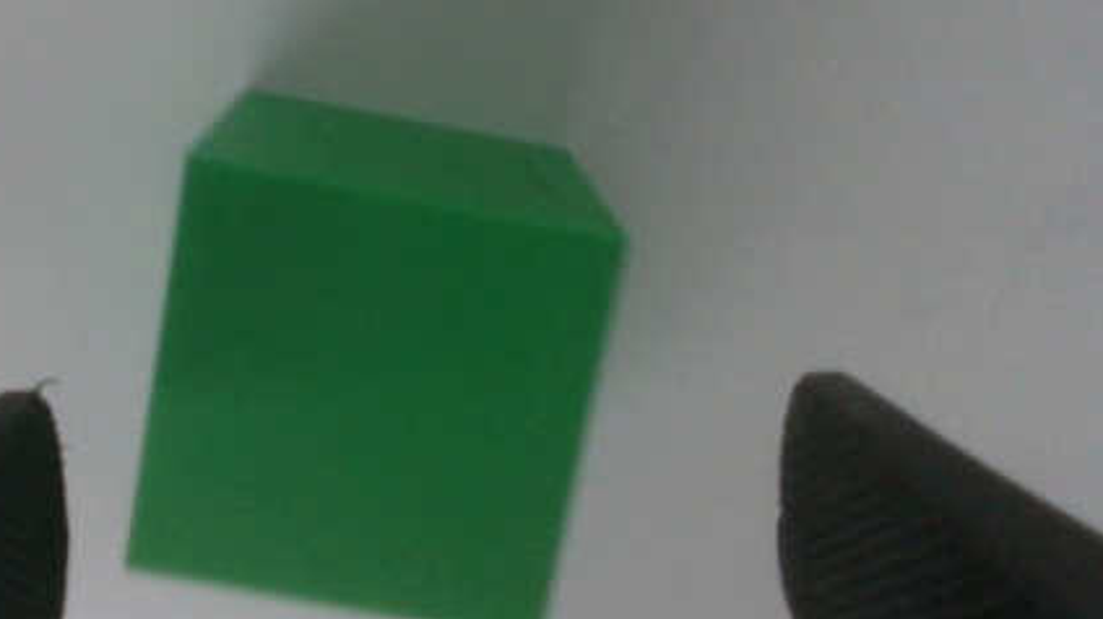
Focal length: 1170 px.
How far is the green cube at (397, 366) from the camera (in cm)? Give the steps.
True span ≈ 4.9 cm
Edge pixels: (163, 322), (587, 402)
Span in the image = √((587 − 163)² + (402 − 322)²) = 431 px
Depth = focal length × true span / span in the image = 1170 × 4.9 / 431 = 13.3 cm
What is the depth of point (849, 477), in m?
0.10
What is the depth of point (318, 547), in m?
0.13
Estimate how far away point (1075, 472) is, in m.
0.18
